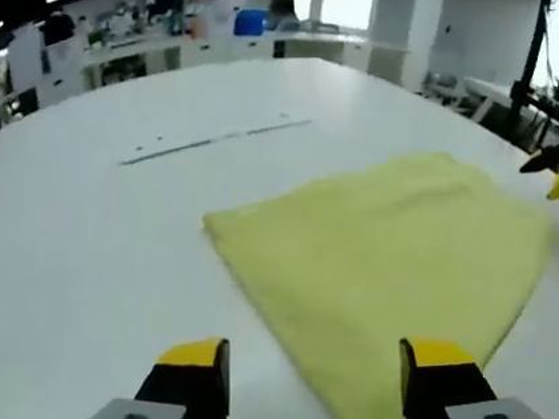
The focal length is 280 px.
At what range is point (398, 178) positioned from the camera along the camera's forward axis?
0.31 meters

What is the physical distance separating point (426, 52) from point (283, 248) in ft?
14.56

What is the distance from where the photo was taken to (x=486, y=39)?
9.135 ft

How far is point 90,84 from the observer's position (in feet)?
5.90

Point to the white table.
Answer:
[48,256]

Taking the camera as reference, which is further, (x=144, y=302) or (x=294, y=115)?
(x=294, y=115)

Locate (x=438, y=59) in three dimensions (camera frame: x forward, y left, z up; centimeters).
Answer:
(339.9, -234.5, 235.7)

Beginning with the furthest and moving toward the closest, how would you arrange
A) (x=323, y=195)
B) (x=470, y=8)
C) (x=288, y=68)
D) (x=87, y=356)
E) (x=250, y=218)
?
1. (x=470, y=8)
2. (x=288, y=68)
3. (x=323, y=195)
4. (x=250, y=218)
5. (x=87, y=356)

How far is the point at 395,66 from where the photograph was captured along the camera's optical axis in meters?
3.31

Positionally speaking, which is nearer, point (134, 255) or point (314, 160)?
point (134, 255)

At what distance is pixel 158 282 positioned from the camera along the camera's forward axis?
0.630 feet

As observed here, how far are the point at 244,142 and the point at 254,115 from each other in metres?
0.10

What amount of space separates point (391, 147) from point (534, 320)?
30.5cm

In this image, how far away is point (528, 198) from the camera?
309 mm

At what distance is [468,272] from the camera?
200mm

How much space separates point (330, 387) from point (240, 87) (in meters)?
0.62

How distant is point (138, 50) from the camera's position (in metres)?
1.85

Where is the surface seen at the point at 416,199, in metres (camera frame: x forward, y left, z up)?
(0.279, -0.147, 0.012)
